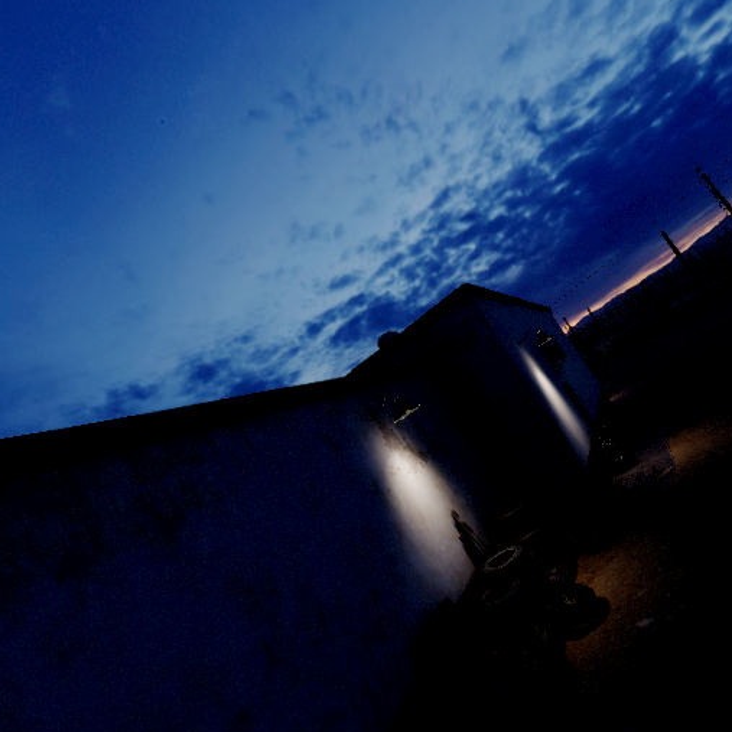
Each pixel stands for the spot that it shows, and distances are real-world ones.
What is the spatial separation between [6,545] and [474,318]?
311 inches

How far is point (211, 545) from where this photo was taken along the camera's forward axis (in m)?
3.78

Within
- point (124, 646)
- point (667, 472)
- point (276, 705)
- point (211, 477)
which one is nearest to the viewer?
point (124, 646)

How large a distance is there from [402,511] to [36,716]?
4253 millimetres

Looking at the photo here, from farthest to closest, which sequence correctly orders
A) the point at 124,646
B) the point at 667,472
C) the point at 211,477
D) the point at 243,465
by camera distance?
the point at 667,472
the point at 243,465
the point at 211,477
the point at 124,646

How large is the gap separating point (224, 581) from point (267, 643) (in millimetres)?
611

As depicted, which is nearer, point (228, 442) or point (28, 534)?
point (28, 534)

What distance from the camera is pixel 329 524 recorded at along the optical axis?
16.1ft

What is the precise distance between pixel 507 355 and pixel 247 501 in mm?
6156

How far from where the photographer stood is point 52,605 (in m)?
2.79

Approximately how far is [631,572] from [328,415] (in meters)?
4.39

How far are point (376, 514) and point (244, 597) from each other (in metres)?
2.20

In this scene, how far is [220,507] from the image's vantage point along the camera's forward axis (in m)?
4.06

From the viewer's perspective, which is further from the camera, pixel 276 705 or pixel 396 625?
pixel 396 625

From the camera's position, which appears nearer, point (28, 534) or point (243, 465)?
point (28, 534)

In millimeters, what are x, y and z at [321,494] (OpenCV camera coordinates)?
(-487, 1473, 5091)

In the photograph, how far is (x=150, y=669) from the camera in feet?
9.62

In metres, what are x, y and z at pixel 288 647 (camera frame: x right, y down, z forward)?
(-0.64, 2.37, 3.69)

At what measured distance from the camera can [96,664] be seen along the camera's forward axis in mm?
2754

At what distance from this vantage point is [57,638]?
271cm

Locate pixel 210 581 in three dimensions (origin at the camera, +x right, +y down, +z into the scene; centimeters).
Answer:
(-122, 172, 358)

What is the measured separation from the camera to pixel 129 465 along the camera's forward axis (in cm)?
370

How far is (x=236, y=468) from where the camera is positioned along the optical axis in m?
4.45
